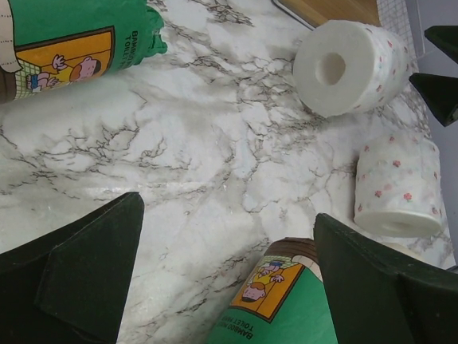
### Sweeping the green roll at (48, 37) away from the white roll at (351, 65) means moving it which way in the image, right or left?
left

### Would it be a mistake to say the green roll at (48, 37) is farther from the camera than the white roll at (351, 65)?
yes

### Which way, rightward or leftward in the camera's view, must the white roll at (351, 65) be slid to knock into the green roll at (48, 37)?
leftward

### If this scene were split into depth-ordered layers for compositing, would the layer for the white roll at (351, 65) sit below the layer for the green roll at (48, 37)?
yes

